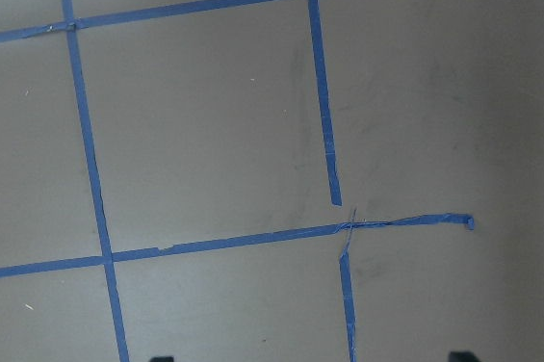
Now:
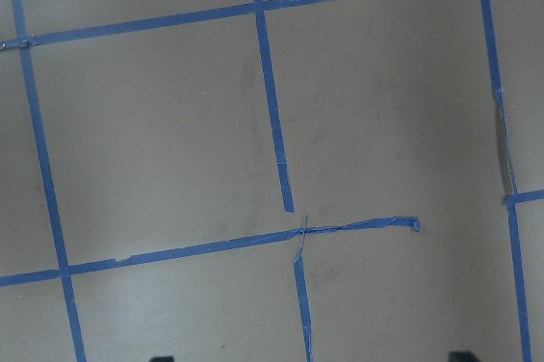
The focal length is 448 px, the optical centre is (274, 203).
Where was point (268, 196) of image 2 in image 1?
[315, 188]
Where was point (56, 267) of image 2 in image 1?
[99, 253]
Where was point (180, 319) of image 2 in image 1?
[221, 310]
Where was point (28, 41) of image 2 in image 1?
[75, 24]
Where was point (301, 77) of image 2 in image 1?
[354, 64]
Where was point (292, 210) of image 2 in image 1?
[339, 203]
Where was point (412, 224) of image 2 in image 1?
[466, 222]
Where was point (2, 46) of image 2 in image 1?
[49, 29]
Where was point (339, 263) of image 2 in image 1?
[387, 259]
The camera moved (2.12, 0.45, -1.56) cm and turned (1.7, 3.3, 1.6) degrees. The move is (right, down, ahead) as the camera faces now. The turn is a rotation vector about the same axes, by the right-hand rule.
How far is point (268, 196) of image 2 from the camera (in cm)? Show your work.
Match in image 1: (315, 188)
Lens distortion: small
Corrected for the turn = (315, 188) rotated by (-1.7, -3.3, -1.6) degrees = (289, 201)
Parallax in x = 289 - 268 = 21 px
Pixels from centre = 289 - 274 = 15 px
Depth = (focal length * move right - pixels from centre * move ahead) / parallax = (448 * 2.12 - 15 * (-1.56)) / 21 = (949.76 - (-23.4)) / 21 = 973.16 / 21 = 46.3 cm
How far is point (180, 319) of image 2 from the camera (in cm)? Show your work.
Match in image 1: (221, 310)
Lens distortion: small
Corrected for the turn = (221, 310) rotated by (-1.7, -3.3, -1.6) degrees = (197, 327)
Parallax in x = 197 - 180 = 17 px
Pixels from centre = 197 - 274 = -77 px
Depth = (focal length * move right - pixels from centre * move ahead) / parallax = (448 * 2.12 - (-77) * (-1.56)) / 17 = (949.76 - 120.12) / 17 = 829.64 / 17 = 48.8 cm
